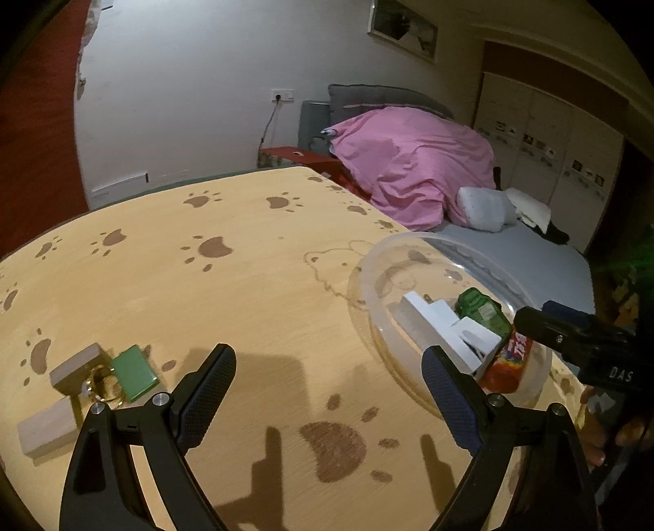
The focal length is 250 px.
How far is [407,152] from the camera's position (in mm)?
1091

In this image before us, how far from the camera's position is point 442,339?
18.3 cm

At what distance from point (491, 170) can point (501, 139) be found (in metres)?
1.754

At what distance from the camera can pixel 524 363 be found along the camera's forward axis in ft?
0.540

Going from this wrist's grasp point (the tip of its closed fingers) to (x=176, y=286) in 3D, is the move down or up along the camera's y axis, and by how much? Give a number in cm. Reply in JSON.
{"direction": "up", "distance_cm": 2.6}

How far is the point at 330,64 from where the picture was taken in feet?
4.559

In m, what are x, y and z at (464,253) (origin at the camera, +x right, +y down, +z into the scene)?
(0.184, -0.032, 0.303)

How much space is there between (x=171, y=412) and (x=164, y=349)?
0.131 m

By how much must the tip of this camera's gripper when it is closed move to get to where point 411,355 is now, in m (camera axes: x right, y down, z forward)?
(0.058, 0.019, 0.032)

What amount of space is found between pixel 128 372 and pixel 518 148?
159.84 inches

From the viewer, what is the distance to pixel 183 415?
0.063 meters

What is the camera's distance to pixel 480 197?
45.98 inches

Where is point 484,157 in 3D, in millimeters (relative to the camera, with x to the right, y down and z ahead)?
(1315, -1011, 1637)

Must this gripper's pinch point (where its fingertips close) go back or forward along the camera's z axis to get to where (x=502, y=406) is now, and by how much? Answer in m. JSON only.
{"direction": "back", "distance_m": 0.068}

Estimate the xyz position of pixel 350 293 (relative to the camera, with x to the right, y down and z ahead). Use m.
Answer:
(0.022, 0.015, 0.249)

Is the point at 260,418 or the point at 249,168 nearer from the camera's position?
the point at 260,418

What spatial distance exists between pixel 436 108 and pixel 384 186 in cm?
166.8

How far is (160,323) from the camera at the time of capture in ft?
0.597

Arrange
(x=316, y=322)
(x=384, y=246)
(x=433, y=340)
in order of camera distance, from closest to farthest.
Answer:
(x=433, y=340), (x=316, y=322), (x=384, y=246)

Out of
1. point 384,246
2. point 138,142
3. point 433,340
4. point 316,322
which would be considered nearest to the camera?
point 433,340

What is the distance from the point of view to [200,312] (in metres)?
0.200

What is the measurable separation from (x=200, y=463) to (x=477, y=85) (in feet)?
14.145

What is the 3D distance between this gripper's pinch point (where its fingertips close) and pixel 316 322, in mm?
85

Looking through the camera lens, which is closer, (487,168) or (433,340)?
(433,340)

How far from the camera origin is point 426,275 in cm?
29.2

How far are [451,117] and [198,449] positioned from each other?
3.170 meters

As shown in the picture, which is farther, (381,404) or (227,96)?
(227,96)
